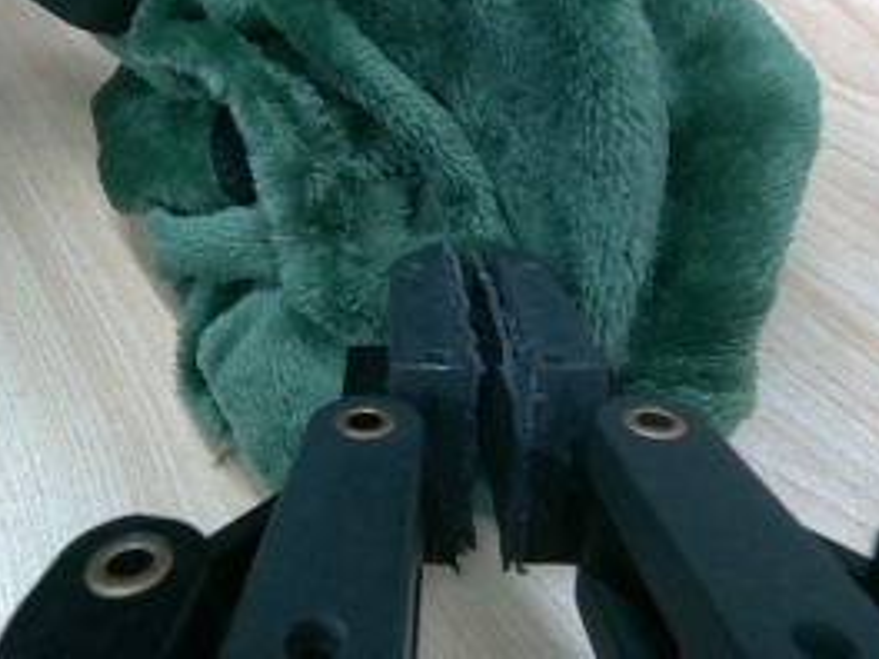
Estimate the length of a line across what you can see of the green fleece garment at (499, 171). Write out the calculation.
Physical size ≈ 13.6 cm
Edges: (101, 171), (807, 171)
Size in pixels = 807 − 101 = 706 px
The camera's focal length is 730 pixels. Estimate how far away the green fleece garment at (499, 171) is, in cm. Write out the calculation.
Depth = focal length × physical size / size in pixels = 730 × 13.6 / 706 = 14.1 cm
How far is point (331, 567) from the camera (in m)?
0.051
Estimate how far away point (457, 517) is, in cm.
7.7
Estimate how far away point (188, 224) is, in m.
0.130
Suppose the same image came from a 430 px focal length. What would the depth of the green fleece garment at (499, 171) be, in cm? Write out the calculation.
Depth = focal length × physical size / size in pixels = 430 × 13.6 / 706 = 8.3 cm
